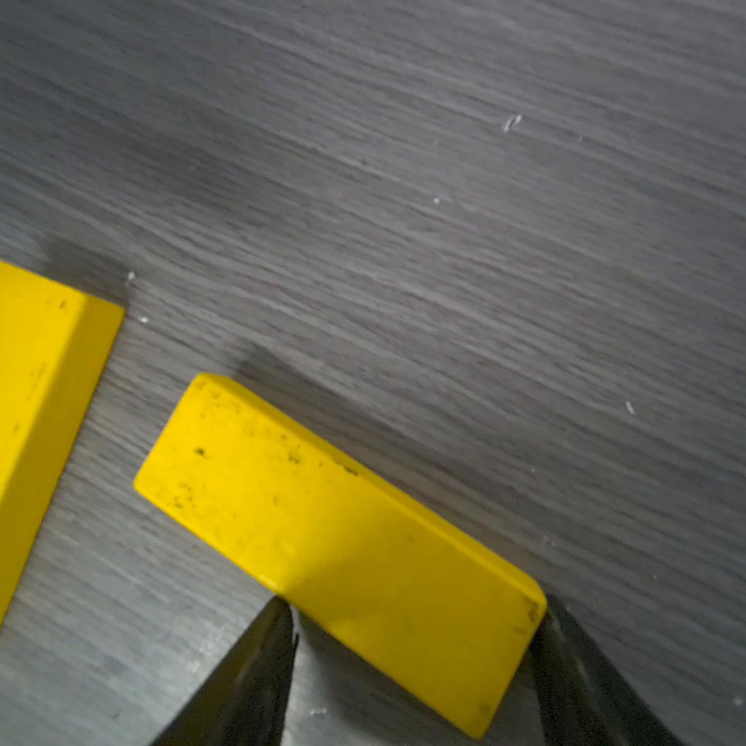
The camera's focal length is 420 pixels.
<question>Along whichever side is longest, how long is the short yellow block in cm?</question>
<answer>8.9</answer>
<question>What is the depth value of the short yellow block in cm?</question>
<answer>8.9</answer>
